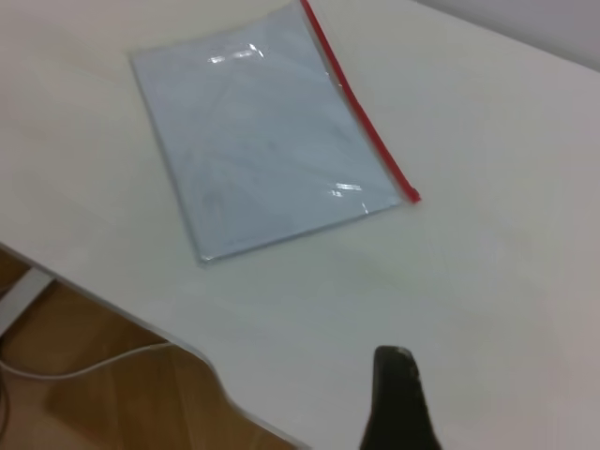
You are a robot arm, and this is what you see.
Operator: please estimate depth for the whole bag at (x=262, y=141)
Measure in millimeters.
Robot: The depth is 628 millimeters.
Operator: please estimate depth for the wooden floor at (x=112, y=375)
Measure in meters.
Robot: 1.329 meters.
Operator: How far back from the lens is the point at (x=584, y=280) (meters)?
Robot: It's about 0.558 meters away.
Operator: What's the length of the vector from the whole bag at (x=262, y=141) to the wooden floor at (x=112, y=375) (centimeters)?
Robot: Best guess: 91.0 centimeters.
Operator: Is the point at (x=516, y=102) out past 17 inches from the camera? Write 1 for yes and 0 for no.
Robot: 1
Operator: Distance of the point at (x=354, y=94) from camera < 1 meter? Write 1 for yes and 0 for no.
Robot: 1
